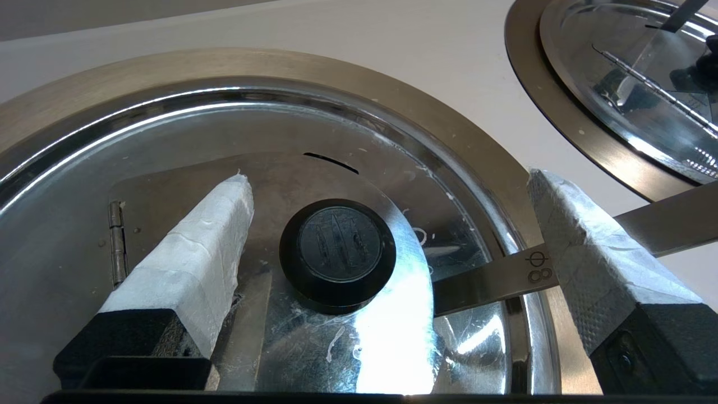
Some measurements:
What depth would a depth sensor at the camera report for the ladle handle? No need to be exact.
=> 140 millimetres.
gripper aperture needed for the black knob? No need to be exact.
=> 43 millimetres.
